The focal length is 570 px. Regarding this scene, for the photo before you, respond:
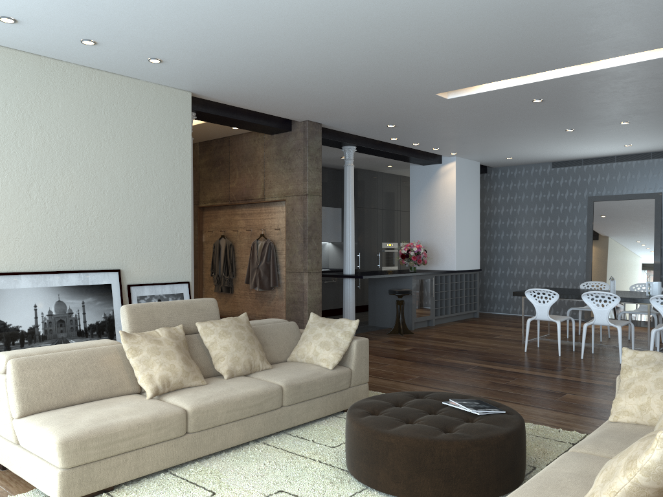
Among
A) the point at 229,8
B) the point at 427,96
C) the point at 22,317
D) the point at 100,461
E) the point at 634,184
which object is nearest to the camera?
the point at 100,461

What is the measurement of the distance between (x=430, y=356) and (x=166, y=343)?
401 cm

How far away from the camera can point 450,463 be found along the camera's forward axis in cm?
292

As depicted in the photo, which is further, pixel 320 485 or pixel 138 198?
pixel 138 198

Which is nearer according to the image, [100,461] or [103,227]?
[100,461]

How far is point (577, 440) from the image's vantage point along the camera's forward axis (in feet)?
12.9

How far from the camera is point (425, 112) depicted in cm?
700

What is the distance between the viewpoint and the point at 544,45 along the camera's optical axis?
185 inches

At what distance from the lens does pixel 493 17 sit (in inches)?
163

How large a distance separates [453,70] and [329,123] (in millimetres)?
2532

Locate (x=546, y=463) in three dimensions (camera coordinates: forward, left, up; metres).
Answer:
(3.50, -1.31, -1.31)

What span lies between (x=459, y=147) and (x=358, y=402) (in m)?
6.65

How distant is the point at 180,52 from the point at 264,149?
315 centimetres

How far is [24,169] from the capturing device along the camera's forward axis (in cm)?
484

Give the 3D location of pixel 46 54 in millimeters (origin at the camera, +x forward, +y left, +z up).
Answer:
(4903, 2430, 1661)

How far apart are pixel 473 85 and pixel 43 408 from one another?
187 inches

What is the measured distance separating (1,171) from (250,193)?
3795 mm

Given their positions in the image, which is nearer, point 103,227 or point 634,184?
point 103,227

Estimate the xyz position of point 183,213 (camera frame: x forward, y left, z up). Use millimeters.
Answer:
(6019, 1551, 370)

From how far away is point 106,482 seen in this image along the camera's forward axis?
3.07m

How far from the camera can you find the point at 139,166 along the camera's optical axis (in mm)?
5639

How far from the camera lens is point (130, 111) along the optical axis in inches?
219

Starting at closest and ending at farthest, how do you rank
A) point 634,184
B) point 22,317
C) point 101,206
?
point 22,317, point 101,206, point 634,184
